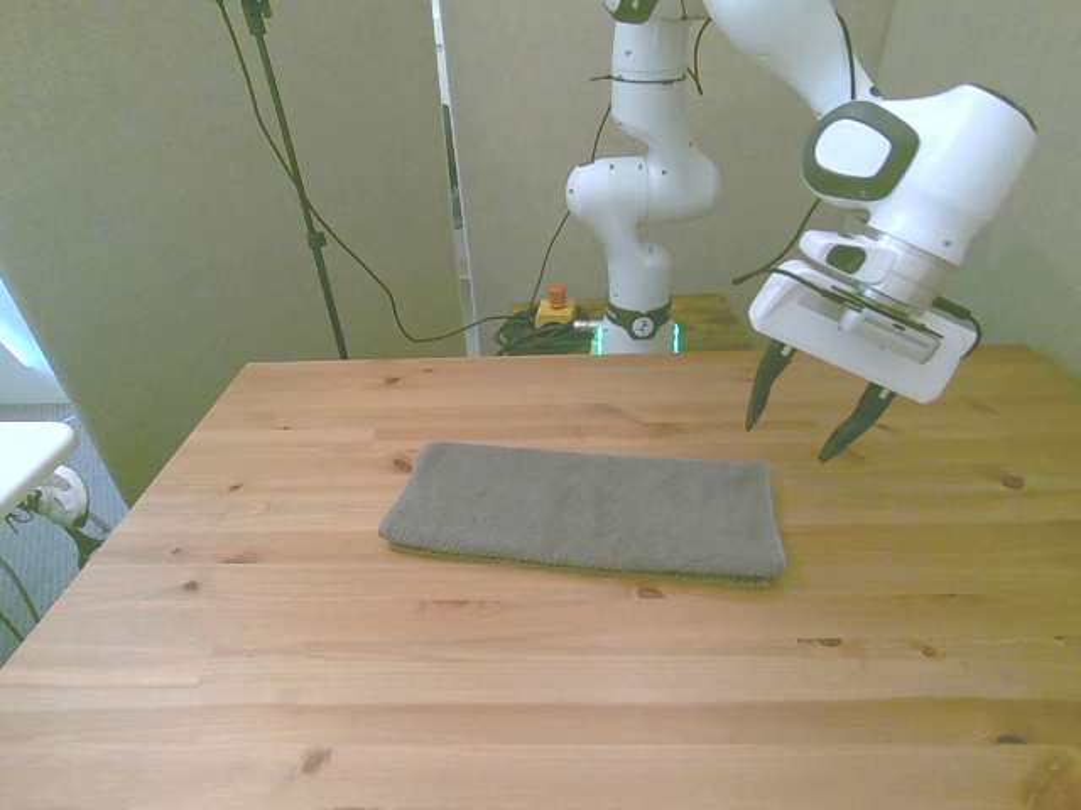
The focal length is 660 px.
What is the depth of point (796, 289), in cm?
61.4
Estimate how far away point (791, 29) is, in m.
0.69
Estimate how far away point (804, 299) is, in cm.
62.0
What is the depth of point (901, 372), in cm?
63.1
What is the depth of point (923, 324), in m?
0.61
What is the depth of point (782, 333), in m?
0.63
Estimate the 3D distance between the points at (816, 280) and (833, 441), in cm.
17.5
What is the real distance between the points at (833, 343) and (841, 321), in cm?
2.2
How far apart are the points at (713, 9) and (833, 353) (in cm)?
39.8
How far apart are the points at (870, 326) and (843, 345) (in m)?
0.03
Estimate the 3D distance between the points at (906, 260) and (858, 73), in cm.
26.7
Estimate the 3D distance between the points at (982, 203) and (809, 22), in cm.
28.1
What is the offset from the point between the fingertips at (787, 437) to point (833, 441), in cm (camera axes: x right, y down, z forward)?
4.2, 0.3, -1.2
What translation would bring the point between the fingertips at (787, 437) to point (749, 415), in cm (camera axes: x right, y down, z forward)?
-4.3, -2.3, -0.8
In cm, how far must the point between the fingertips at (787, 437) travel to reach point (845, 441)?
5.5
